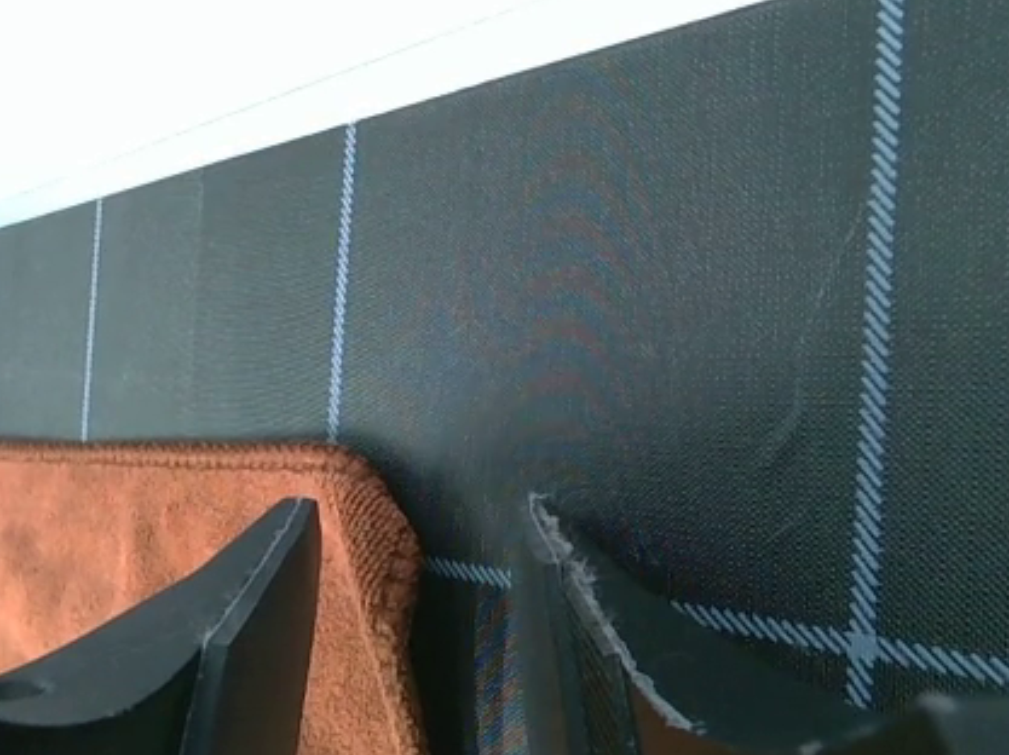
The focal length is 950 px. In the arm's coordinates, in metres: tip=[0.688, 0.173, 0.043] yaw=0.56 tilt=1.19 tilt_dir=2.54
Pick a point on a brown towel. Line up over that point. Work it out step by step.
Brown towel: pixel (35, 540)
Where the gripper would land: (478, 522)
Offset right in the picture ≈ -0.167 m
Offset up in the picture ≈ -0.004 m
Picture right, in the arm's axes = (cos(yaw), sin(yaw)) = (cos(0.56), sin(0.56)) = (0.847, 0.531)
Picture up, in the arm's axes = (-sin(yaw), cos(yaw)) = (-0.531, 0.847)
Move = offset right × picture right + offset up × picture up = -0.167 × (0.847, 0.531) + (-0.004) × (-0.531, 0.847) = (-0.139, -0.092) m
New position = tip + move = (0.688, 0.173) + (-0.139, -0.092) = (0.549, 0.081) m
Length of the move = √((-0.139)² + (-0.092)²) = 0.167 m
Lined up already (within 0.02 m)? 0.167 ≥ 0.02, so no
